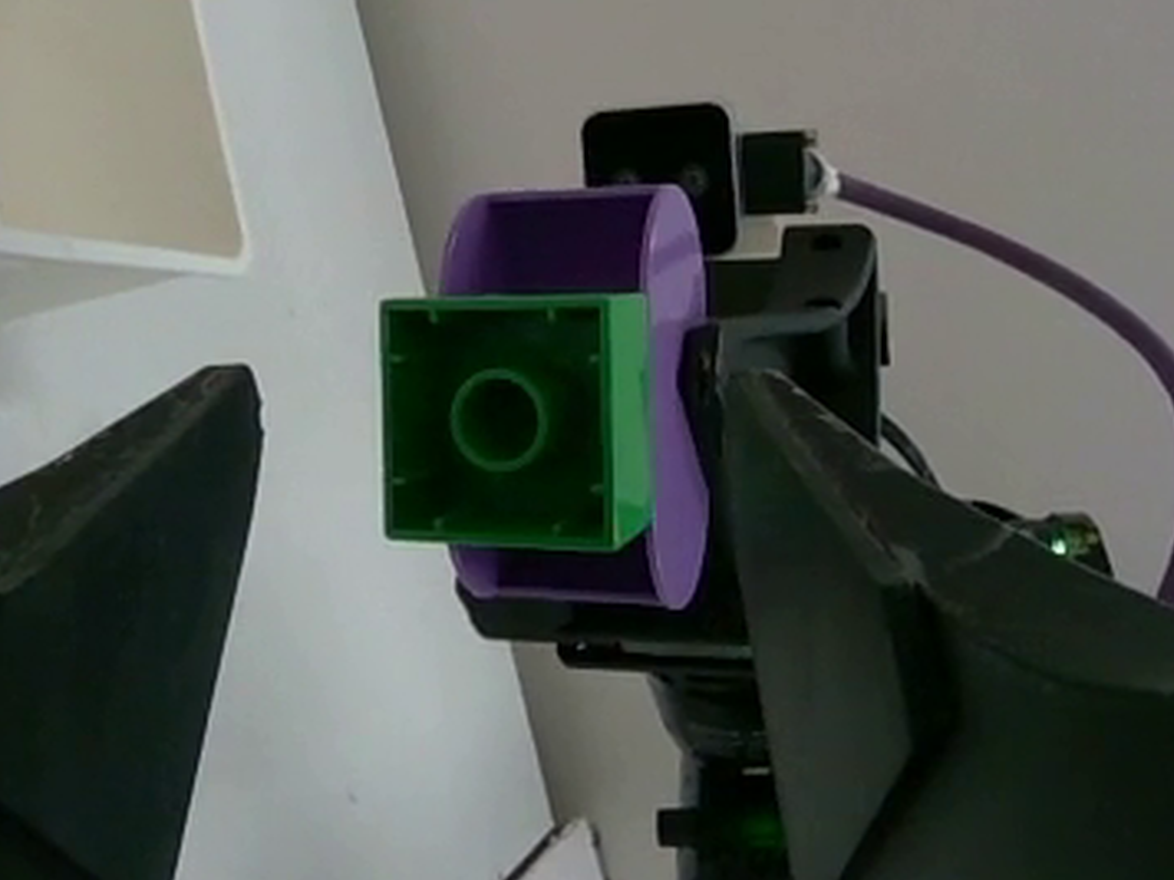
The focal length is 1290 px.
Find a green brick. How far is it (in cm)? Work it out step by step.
Position in the image: (519, 430)
Edges: (388, 426), (648, 420)
Span in pixels = √((648 − 388)² + (426 − 420)²) = 260 px
Real span ≈ 3.5 cm
Distance from the camera = focal length × real span ÷ span in pixels = 1290 × 3.5 ÷ 260 = 17.4 cm
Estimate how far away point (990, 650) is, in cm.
6.7
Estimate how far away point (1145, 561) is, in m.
0.72
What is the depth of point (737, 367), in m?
0.21
